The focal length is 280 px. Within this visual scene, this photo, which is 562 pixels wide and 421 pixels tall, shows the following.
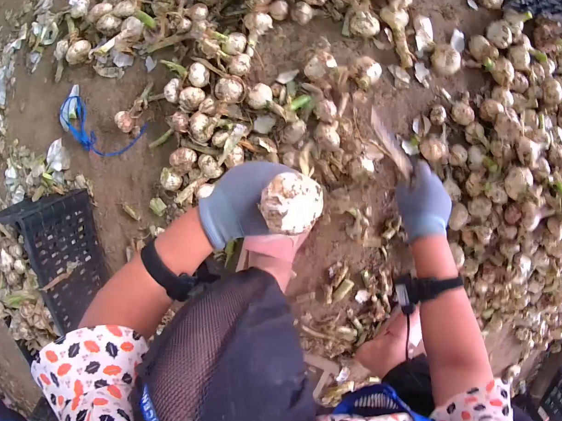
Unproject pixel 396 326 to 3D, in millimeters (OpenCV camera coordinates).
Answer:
(256, 260, 559)

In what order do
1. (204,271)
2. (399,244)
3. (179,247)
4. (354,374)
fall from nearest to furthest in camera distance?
(179,247)
(204,271)
(399,244)
(354,374)

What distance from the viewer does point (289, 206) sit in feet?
0.88

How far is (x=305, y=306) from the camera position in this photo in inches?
23.72

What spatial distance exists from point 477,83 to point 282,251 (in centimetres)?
54.2

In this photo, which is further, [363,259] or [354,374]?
[354,374]

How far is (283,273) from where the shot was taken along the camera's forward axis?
49.2cm

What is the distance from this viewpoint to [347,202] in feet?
1.65

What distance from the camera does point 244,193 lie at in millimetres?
306

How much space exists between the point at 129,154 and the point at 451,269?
25.10 inches

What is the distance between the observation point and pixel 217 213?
0.992ft

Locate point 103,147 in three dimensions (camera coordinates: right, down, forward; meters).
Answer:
(-0.397, -0.142, 0.530)

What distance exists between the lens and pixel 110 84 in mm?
503

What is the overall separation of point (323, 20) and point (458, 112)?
0.31m

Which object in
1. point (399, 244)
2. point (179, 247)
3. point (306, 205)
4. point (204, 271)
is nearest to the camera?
point (306, 205)

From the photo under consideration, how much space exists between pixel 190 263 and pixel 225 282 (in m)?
0.05

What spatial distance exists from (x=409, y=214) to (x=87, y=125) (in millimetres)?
692

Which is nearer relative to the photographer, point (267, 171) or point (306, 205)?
point (306, 205)

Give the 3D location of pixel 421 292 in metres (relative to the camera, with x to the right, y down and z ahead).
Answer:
(0.204, 0.120, 0.365)

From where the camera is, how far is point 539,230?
0.41 metres

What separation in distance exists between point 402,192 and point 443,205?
0.07m

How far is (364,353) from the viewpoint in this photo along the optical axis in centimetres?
59.7

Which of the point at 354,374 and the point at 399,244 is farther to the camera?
the point at 354,374
